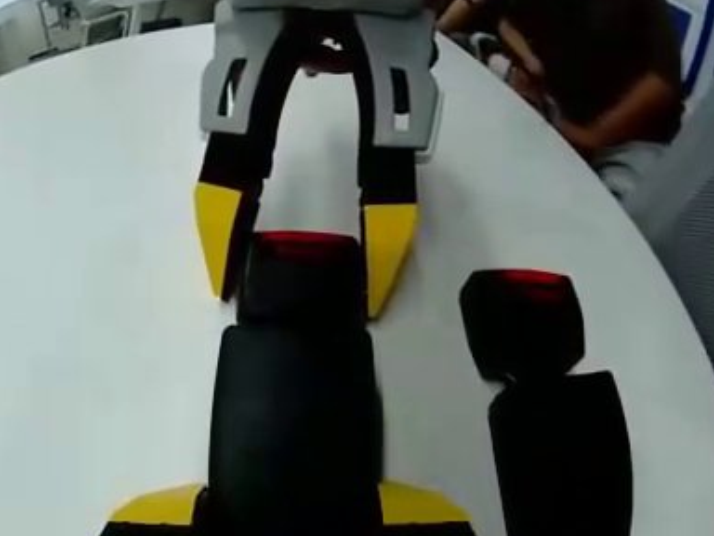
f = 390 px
estimated depth of the spot at pixel (188, 427) (millimetres): 126
the spot at pixel (579, 231) depth (from camera) (millimetres): 235
Euclidean distance the spot at pixel (491, 73) to the spot at pixel (555, 196) (millimetres): 258
depth of the spot at pixel (185, 373) (millimetres): 140
excess range of the spot at pixel (491, 73) relative to the spot at pixel (277, 25) (millimetres): 290
the spot at pixel (555, 196) range from camera (millimetres): 257
3D dist the spot at pixel (188, 427) to the spot at pixel (579, 231) (millimetres): 252
the spot at pixel (2, 486) / the spot at pixel (185, 373) distance (millimetres): 96
